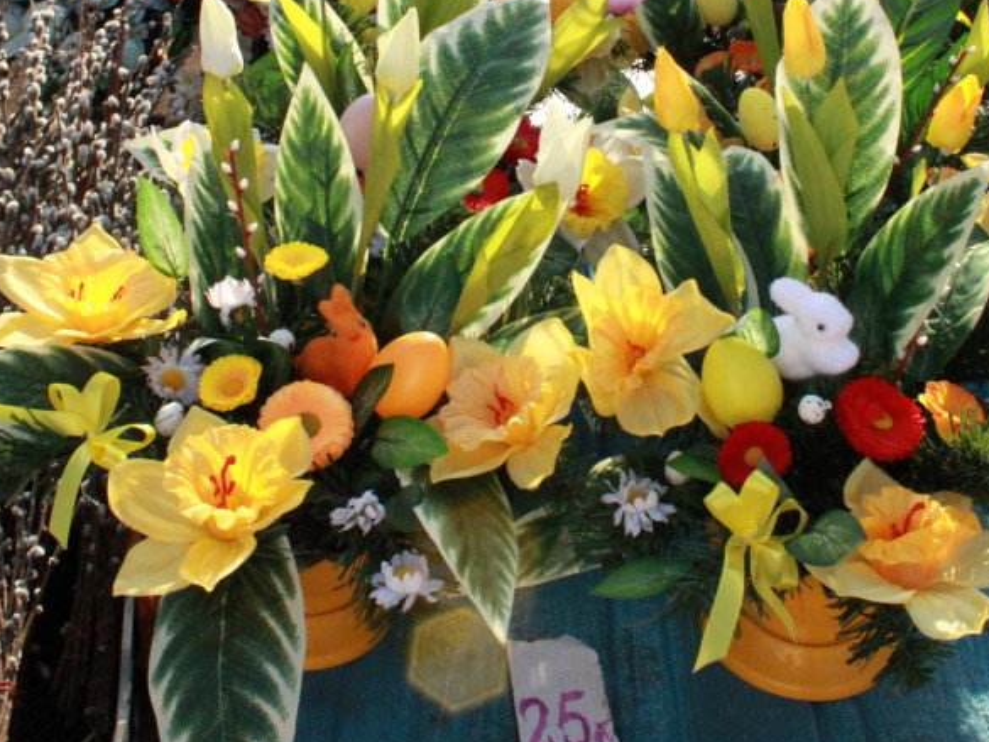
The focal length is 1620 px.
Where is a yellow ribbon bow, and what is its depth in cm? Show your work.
Position in the image: (759, 555)
Edges: (721, 658), (766, 477)
Span in the image = √((766 - 721)² + (658 - 477)²) = 187 px
Physical span ≈ 11.4 cm
Distance = focal length × physical span / span in the image = 1620 × 11.4 / 187 = 98.8 cm
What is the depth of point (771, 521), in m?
0.98
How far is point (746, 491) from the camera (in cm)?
98.1
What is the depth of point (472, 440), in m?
1.02
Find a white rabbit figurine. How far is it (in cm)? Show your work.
Position in the image: (810, 332)
Edges: (786, 279), (830, 372)
Span in the image = √((830 - 786)² + (372 - 279)²) = 103 px
Physical span ≈ 6.3 cm
Distance = focal length × physical span / span in the image = 1620 × 6.3 / 103 = 99.1 cm
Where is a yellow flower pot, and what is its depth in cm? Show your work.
Position in the image: (800, 653)
Edges: (736, 636), (879, 670)
Span in the image = √((879 - 736)² + (670 - 636)²) = 147 px
Physical span ≈ 10.3 cm
Distance = focal length × physical span / span in the image = 1620 × 10.3 / 147 = 113.5 cm
